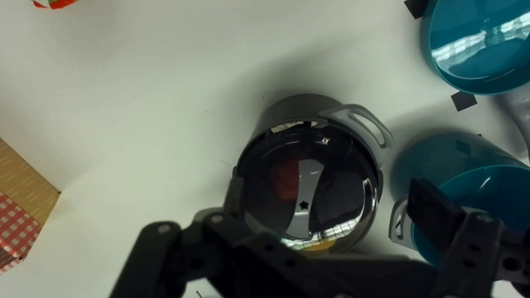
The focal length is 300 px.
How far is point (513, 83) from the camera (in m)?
0.260
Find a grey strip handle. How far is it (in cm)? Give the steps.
Position in the image: (343, 114)
Endpoints: (337, 106), (388, 151)
Span in the image = √((388 - 337)² + (151 - 106)²) = 68 px
Actual span ≈ 5.1 cm
Distance from the camera = focal length · actual span / span in the image = 300 · 5.1 / 68 = 22.5 cm
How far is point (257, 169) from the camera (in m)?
0.227
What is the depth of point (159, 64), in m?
0.292
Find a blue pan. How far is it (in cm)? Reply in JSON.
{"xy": [475, 30], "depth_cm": 25.9}
